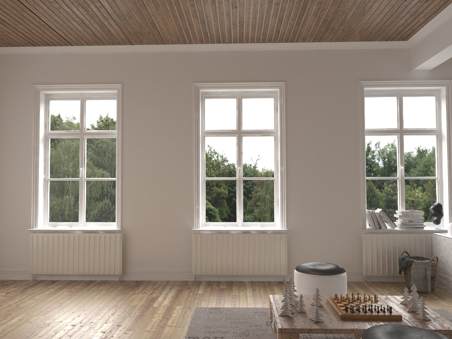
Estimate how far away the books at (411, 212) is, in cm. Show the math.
Opposite edges: (395, 212), (423, 211)
Real span ≈ 36.5 cm
Span in the image = √((423 - 395)² + (212 - 211)²) = 28 px
Focal length ≈ 390 px
Distance = focal length · real span / span in the image = 390 · 36.5 / 28 = 508.4 cm
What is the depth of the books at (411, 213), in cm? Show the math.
Opposite edges: (396, 213), (424, 213)
Real span ≈ 36.6 cm
Span in the image = 424 - 396 = 28 px
Distance = focal length · real span / span in the image = 390 · 36.6 / 28 = 509.8 cm
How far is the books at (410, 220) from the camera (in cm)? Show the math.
Opposite edges: (397, 220), (423, 219)
Real span ≈ 33.5 cm
Span in the image = √((423 - 397)² + (220 - 219)²) = 26 px
Distance = focal length · real span / span in the image = 390 · 33.5 / 26 = 502.5 cm
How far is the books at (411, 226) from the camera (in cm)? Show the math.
Opposite edges: (396, 226), (424, 225)
Real span ≈ 35.6 cm
Span in the image = √((424 - 396)² + (226 - 225)²) = 28 px
Distance = focal length · real span / span in the image = 390 · 35.6 / 28 = 495.9 cm
